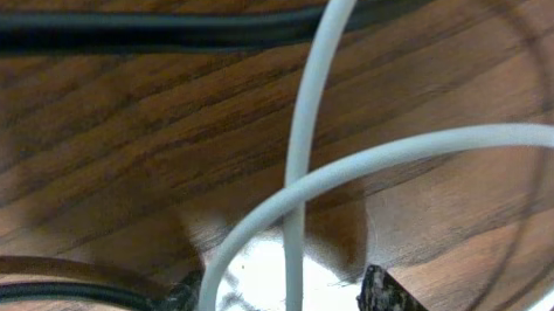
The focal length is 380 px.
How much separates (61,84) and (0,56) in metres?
0.01

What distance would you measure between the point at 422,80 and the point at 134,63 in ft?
0.20

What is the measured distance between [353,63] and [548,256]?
0.08 m

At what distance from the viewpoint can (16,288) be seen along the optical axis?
0.292 ft

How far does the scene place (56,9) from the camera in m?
0.07

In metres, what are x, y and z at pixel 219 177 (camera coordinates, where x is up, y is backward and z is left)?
(-0.005, -0.088, 0.013)

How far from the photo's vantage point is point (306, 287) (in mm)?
100

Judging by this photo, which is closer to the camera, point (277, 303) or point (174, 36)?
point (174, 36)

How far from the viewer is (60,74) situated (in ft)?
0.25

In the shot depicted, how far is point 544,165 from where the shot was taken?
0.321ft

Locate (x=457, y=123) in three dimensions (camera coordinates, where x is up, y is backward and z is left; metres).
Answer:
(0.008, -0.091, -0.043)

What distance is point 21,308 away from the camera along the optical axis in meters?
0.09

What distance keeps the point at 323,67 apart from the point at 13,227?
3.09 inches

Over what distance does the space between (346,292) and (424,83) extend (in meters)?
0.06

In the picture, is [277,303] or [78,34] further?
[277,303]

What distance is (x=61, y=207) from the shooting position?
85 mm

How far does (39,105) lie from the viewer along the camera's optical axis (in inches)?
3.06

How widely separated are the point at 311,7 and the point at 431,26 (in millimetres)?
27

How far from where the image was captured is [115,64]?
77 mm

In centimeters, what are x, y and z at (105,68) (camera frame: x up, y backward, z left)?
(1.8, -7.7, 3.5)
